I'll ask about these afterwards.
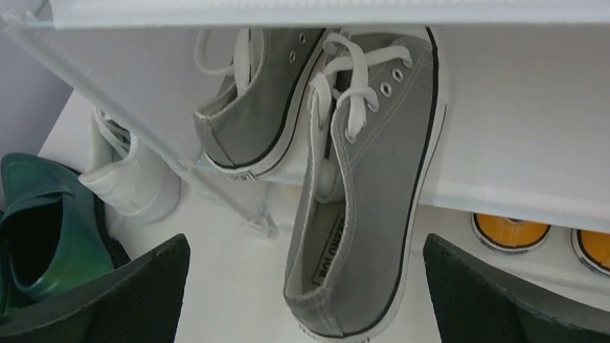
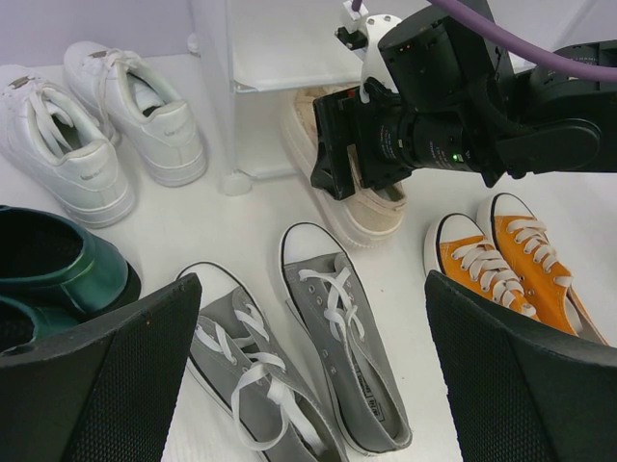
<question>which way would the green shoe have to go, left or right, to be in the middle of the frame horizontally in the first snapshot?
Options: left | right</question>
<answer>right</answer>
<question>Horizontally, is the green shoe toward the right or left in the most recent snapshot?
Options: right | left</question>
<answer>left</answer>
